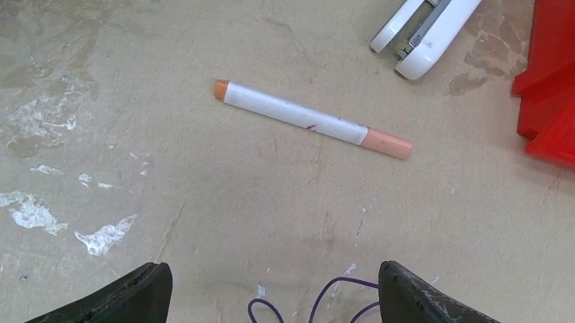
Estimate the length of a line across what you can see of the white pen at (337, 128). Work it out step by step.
Physical span ≈ 12.3 cm
Opposite edges: (214, 87), (409, 153)
Span in the image = √((409 − 214)² + (153 − 87)²) = 206 px
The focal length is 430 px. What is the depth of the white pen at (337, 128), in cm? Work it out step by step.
Depth = focal length × physical span / span in the image = 430 × 12.3 / 206 = 25.7 cm
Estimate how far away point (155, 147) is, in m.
0.237
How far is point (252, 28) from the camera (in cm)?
26.3
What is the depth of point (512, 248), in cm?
28.2
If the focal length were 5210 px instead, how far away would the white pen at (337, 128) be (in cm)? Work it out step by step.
Depth = focal length × physical span / span in the image = 5210 × 12.3 / 206 = 311.1 cm
